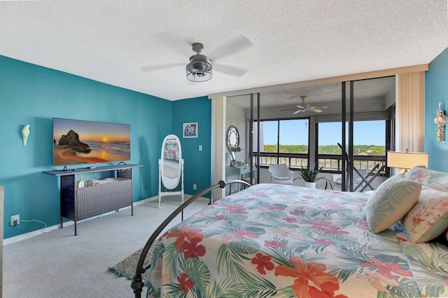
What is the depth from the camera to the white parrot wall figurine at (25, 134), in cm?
265.6
